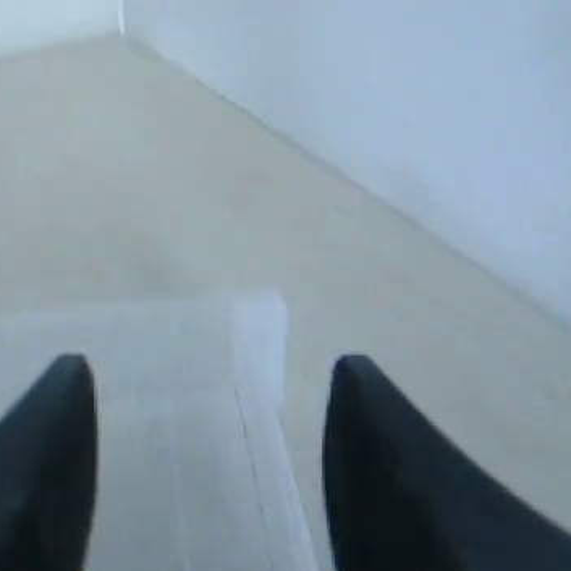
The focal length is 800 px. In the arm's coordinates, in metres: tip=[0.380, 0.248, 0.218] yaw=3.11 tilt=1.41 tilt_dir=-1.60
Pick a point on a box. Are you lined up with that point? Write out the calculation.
Box: pixel (254, 321)
Going straight down, the gripper lands: below the image
Gap right in the image ≈ 0.023 m
Gap up in the image ≈ 0.257 m
Image right, in the arm's axes = (cos(yaw), sin(yaw)) = (cos(3.11), sin(3.11)) = (-1.000, 0.032)
Image up, in the arm's axes = (-sin(yaw), cos(yaw)) = (-0.032, -1.000)
Move = gap right × image right + gap up × image up = 0.023 × (-1.000, 0.032) + 0.257 × (-0.032, -1.000) = (-0.031, -0.256) m
Goal = tip + move = (0.380, 0.248) + (-0.031, -0.256) = (0.349, -0.008) m
Distance to move = √((-0.031)² + (-0.256)²) = 0.258 m
Lined up (within 0.02 m)? 0.258 ≥ 0.02, so no
